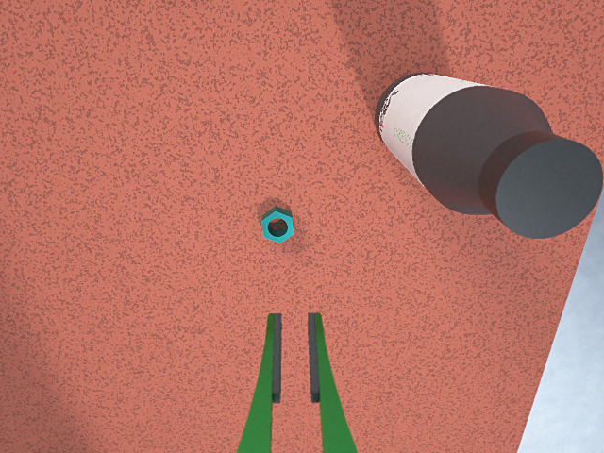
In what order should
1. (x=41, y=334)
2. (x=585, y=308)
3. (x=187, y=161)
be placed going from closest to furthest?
(x=187, y=161) → (x=41, y=334) → (x=585, y=308)

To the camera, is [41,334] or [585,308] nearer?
[41,334]

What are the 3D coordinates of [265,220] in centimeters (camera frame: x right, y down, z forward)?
(-2.3, -0.4, 27.7)

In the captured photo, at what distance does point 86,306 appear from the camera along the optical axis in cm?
30.8

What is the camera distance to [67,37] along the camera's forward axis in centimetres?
24.3

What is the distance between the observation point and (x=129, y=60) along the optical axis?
248mm

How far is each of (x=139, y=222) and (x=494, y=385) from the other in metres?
0.287

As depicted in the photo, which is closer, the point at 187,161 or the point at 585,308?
the point at 187,161

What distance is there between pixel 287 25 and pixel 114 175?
13.7 cm

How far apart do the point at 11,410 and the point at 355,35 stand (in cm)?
37.3

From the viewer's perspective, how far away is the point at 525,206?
133 millimetres

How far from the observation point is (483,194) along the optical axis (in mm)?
141

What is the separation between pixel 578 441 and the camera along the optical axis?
166.4 cm

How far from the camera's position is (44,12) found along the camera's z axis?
9.35 inches

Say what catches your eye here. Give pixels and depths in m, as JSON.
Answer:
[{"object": "bottle", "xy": [489, 153], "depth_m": 0.144}, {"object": "nut", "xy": [277, 234], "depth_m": 0.285}]

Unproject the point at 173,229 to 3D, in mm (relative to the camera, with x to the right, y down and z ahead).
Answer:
(-85, 2, 288)

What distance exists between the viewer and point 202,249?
294mm

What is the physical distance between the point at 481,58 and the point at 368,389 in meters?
0.241
